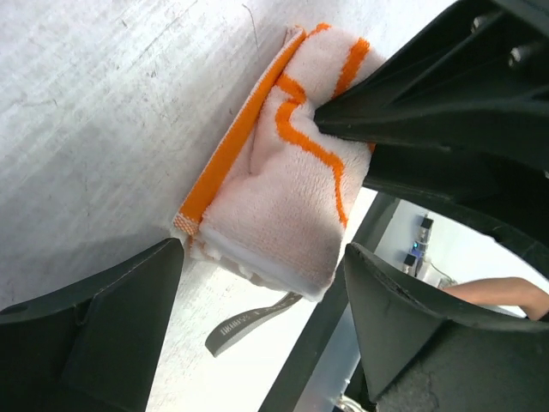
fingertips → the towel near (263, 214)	2.2cm
